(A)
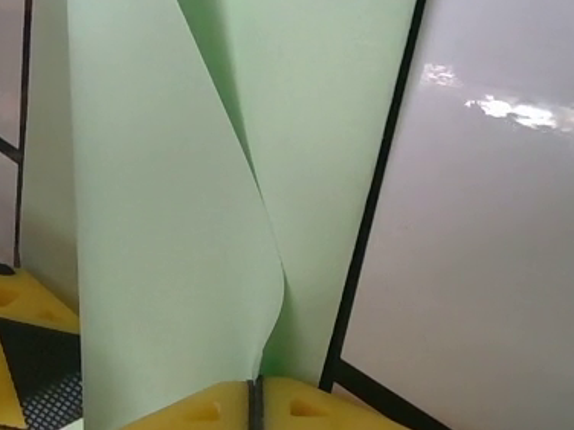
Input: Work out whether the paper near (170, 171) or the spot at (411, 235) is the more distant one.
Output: the paper near (170, 171)
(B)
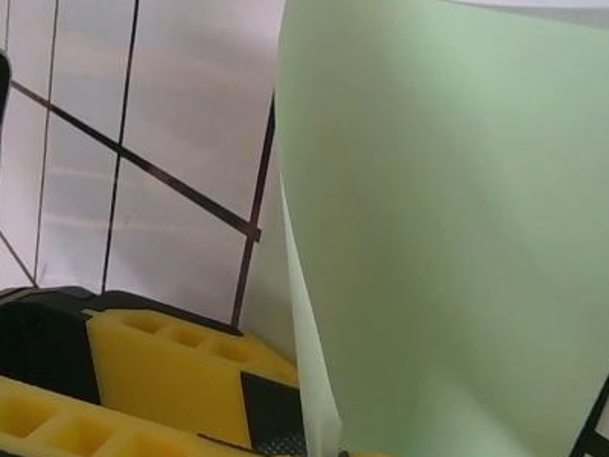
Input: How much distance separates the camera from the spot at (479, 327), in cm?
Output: 10.9cm
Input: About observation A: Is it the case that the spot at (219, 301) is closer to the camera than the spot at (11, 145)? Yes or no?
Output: yes
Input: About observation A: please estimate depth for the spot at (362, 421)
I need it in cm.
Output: 7.7cm
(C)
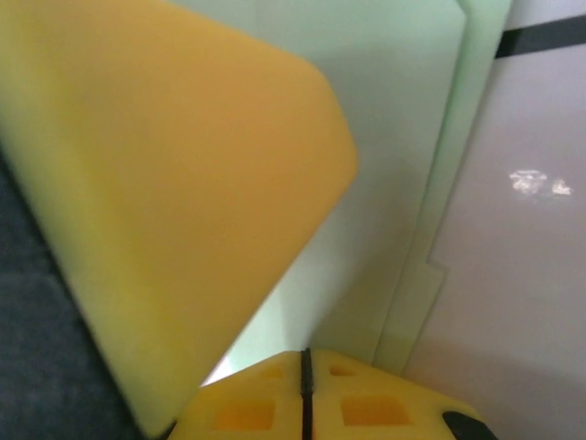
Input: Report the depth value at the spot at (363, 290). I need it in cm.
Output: 8.2cm
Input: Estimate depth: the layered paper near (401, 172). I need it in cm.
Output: 7.3cm
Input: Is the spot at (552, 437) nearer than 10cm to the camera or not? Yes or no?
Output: yes
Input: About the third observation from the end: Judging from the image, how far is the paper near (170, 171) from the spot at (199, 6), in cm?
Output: 2.7cm
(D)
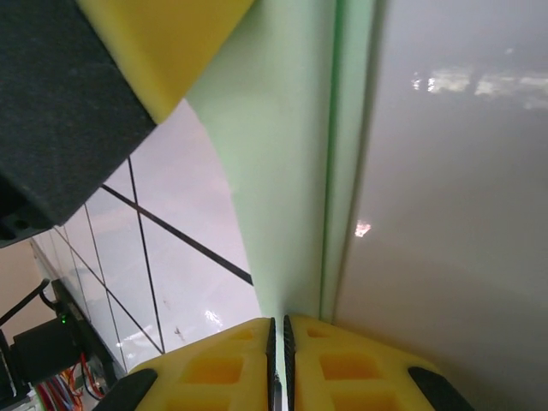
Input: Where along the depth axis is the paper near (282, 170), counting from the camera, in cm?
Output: 8.6cm
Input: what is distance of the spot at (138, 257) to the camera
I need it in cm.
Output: 19.0cm
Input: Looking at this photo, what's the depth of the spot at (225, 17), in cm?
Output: 6.4cm
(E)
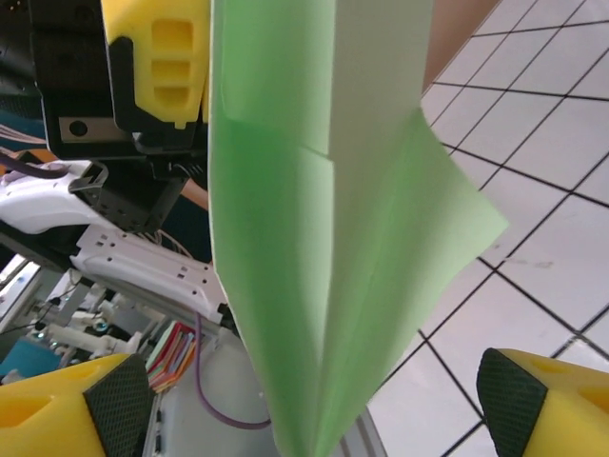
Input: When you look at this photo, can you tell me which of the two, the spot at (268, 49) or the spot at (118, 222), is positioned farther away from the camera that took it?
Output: the spot at (118, 222)
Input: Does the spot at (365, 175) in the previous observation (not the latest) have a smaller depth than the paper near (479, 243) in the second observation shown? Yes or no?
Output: yes
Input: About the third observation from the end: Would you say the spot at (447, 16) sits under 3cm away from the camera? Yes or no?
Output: no
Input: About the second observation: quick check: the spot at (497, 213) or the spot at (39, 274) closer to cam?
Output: the spot at (497, 213)
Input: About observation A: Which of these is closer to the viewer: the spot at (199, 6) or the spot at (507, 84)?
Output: the spot at (507, 84)
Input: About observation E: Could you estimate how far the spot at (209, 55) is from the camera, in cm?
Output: 10.5cm
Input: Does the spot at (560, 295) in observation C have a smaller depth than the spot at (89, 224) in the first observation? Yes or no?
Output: yes
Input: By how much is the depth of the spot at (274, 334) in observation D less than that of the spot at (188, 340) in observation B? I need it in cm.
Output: 6.5cm
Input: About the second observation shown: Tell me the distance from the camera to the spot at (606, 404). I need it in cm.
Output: 9.1cm
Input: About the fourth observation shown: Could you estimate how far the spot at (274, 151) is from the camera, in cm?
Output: 8.7cm
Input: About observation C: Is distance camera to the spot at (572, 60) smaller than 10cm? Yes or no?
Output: yes
